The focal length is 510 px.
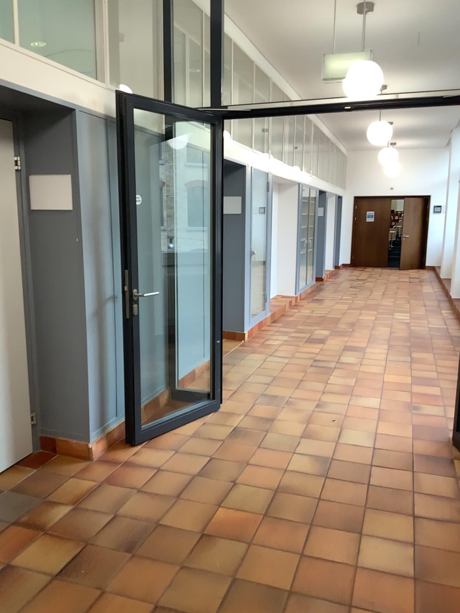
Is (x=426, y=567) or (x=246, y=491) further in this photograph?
(x=246, y=491)

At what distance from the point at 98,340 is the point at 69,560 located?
1361mm

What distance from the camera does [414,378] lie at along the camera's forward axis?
4.84 m

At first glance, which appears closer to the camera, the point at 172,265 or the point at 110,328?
the point at 110,328

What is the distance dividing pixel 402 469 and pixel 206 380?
198 centimetres

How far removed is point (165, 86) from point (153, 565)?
130 inches

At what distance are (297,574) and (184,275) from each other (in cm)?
264

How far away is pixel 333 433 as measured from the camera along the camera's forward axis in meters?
3.66

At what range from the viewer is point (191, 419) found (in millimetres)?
3877

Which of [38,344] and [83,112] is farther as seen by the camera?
[38,344]

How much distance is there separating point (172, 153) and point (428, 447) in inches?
114

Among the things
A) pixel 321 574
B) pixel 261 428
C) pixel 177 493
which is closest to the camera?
pixel 321 574

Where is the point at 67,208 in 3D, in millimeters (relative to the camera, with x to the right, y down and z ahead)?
(-999, -564, 3146)

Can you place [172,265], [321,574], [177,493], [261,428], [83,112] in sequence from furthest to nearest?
1. [172,265]
2. [261,428]
3. [83,112]
4. [177,493]
5. [321,574]

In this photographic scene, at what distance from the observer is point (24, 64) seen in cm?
255

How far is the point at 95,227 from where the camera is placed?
3201 mm

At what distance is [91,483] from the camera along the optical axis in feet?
9.71

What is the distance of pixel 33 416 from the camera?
11.0 feet

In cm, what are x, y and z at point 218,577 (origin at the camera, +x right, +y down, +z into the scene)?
(-5, 120, 220)

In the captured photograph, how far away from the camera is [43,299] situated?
324 centimetres

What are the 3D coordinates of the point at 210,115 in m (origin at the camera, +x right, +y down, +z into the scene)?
(-0.13, -1.34, 3.69)

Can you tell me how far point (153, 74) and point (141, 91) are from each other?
0.55 ft

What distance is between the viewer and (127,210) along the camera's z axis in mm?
3229
